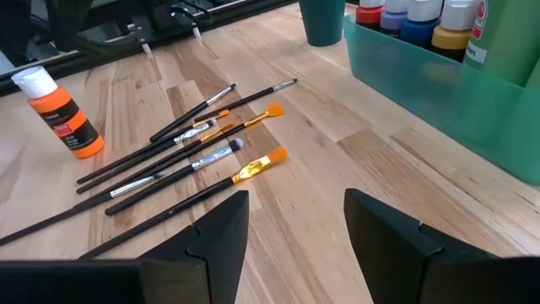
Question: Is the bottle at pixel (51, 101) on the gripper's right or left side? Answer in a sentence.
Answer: Relative to the gripper, the bottle at pixel (51, 101) is on the left.

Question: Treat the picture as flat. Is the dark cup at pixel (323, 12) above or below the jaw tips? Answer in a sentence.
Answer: In the picture, the dark cup at pixel (323, 12) is above the jaw tips.

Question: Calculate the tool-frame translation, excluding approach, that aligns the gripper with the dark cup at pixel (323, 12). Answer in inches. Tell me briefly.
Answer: Shift 2.3 inches right and 4.2 inches up.

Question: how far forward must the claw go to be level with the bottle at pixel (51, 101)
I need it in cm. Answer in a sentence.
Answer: Depth-wise, along the approach, the bottle at pixel (51, 101) lies in front of the fingers by 17.4 centimeters.

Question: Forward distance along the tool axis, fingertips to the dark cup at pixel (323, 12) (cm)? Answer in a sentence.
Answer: Ignoring sideways offset, the dark cup at pixel (323, 12) is ahead of the fingertips along the gripper's pointing direction by 34.1 centimeters.

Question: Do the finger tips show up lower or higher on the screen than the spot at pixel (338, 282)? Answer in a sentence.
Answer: In the photo, the finger tips appear higher than the spot at pixel (338, 282).

